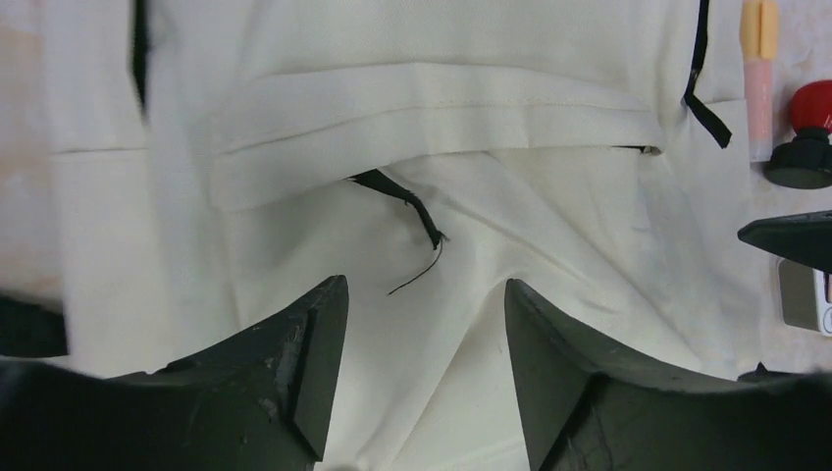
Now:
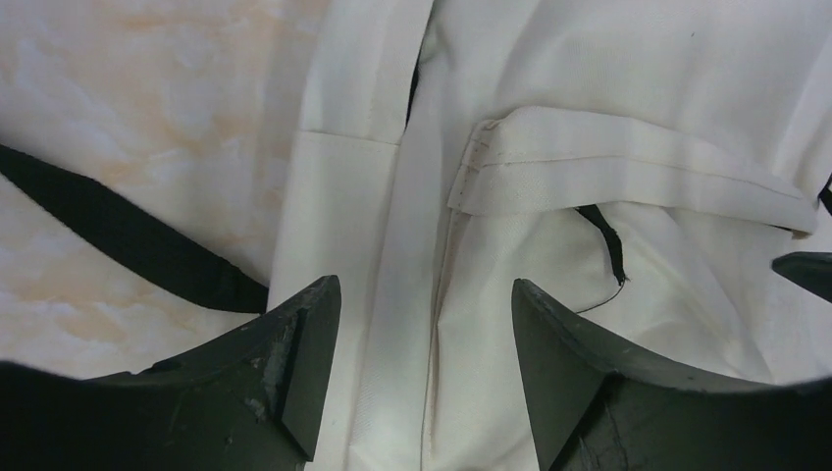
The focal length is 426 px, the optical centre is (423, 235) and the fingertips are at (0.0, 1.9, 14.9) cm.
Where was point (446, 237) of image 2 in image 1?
[221, 238]
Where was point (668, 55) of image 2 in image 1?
out of view
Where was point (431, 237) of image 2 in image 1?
[205, 242]
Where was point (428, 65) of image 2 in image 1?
[151, 54]
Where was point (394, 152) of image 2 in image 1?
[145, 157]
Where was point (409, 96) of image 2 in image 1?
[138, 94]
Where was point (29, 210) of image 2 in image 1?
out of view
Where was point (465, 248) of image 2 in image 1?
[231, 249]
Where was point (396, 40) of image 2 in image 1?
[109, 34]
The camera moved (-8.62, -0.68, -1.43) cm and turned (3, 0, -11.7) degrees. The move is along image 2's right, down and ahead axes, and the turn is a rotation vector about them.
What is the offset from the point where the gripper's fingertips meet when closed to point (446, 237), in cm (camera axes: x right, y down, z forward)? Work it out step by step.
In image 1: (221, 238)
Lens distortion: small
With the camera's turn undone = (221, 238) rotated by (-3, 0, 11.7) degrees = (222, 219)
Disparity in x = 222 - 446 = -224 px
Pixels from centre = 222 - 423 = -201 px
Depth = (focal length * move right - pixels from centre * move ahead) / disparity = (426 * (-8.62) - (-201) * (-1.43)) / (-224) = (-3672.12 - 287.43) / (-224) = -3959.55 / (-224) = 17.7 cm
Right of the camera = (x - centre x) * depth / focal length = (446 - 423) * 17.7 / 426 = 1.0 cm
Down from the camera = (y - centre y) * depth / focal length = (237 - 235) * 17.7 / 426 = 0.1 cm
Offset = (right, down, depth) - fingertips = (1.0, 0.1, 17.7) - (0.0, 1.9, 14.9) = (1.0, -1.8, 2.8) cm
Is that point where the fingertips would close? no
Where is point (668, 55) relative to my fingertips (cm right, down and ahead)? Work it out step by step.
In image 1: out of view, so can't triangulate
Depth by eye ~ 19.3 cm
Right of the camera ~ 11.3 cm
Down from the camera ~ -8.3 cm
Offset = (right, down, depth) - fingertips = (11.3, -8.3, 19.3) - (0.0, 1.9, 14.9) = (11.3, -10.2, 4.4) cm
Is that point where the fingertips would close? no
